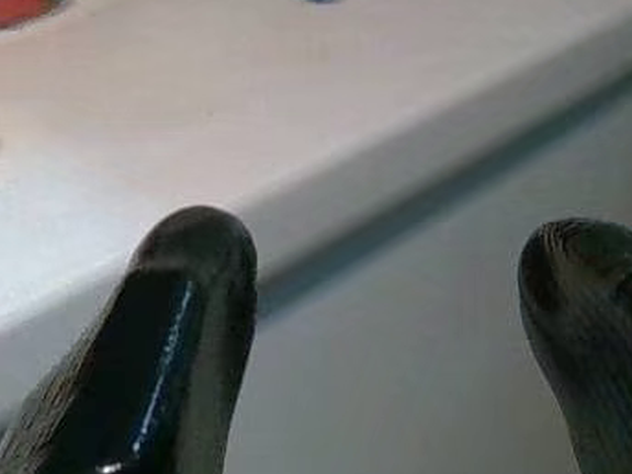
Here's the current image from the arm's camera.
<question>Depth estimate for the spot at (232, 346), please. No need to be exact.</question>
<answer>~4 in</answer>
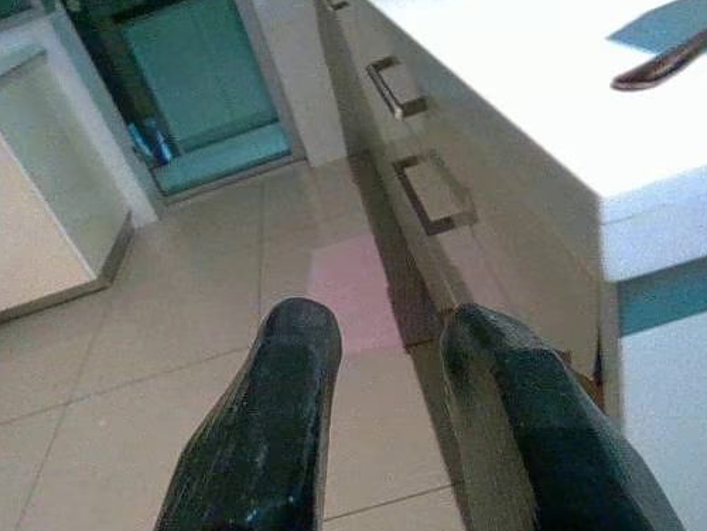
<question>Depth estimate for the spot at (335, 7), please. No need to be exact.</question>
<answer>~41 in</answer>
